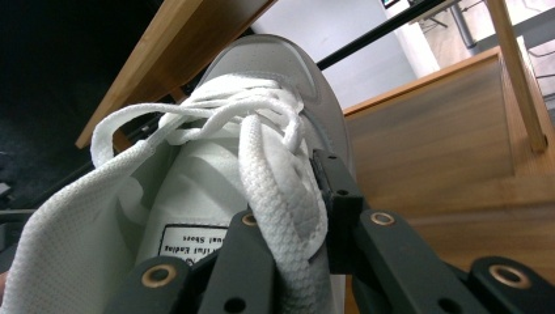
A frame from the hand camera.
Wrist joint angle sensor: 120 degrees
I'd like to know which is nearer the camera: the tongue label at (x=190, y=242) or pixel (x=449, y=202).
It's the tongue label at (x=190, y=242).

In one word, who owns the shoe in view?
Unknown

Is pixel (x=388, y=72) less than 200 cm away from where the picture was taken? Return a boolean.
True

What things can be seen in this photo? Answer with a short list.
White shoe, laces, black gripper, wooden furniture

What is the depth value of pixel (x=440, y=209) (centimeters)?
That's 17.2 cm.

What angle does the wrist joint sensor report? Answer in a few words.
120 degrees

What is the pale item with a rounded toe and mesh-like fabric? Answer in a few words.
A white lace-up shoe

